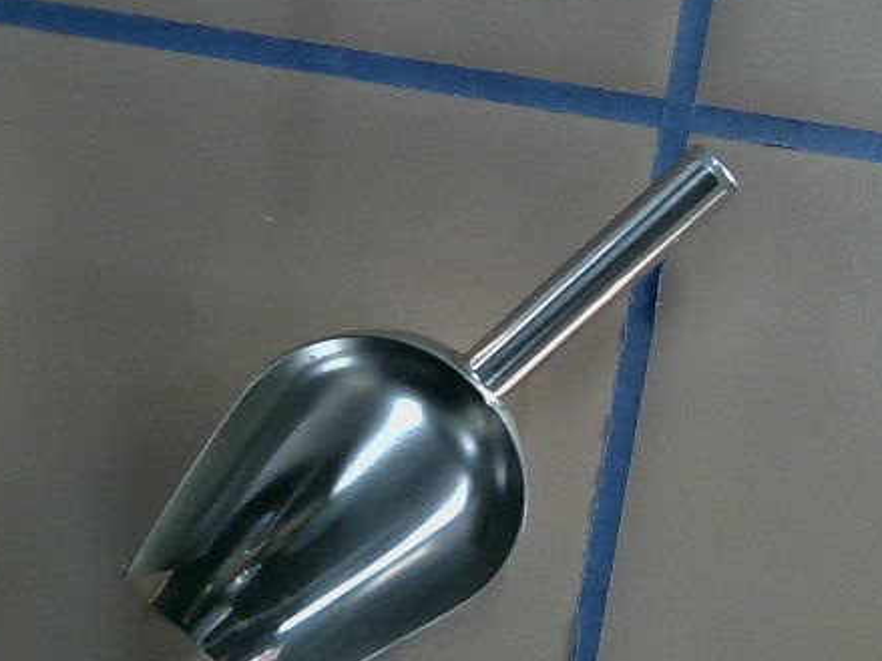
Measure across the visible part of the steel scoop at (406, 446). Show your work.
Physical size ≈ 23.1 cm
Endpoints: (205, 653), (693, 152)
Apparent size = √((693 - 205)² + (653 - 152)²) = 699 px
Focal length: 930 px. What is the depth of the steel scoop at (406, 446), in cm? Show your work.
Distance from the camera = focal length × physical size / apparent size = 930 × 23.1 / 699 = 30.7 cm
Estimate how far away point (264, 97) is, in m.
0.319
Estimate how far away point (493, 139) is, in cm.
32.0
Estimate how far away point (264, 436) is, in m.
0.298
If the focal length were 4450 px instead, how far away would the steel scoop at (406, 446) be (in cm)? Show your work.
Distance from the camera = focal length × physical size / apparent size = 4450 × 23.1 / 699 = 147.1 cm
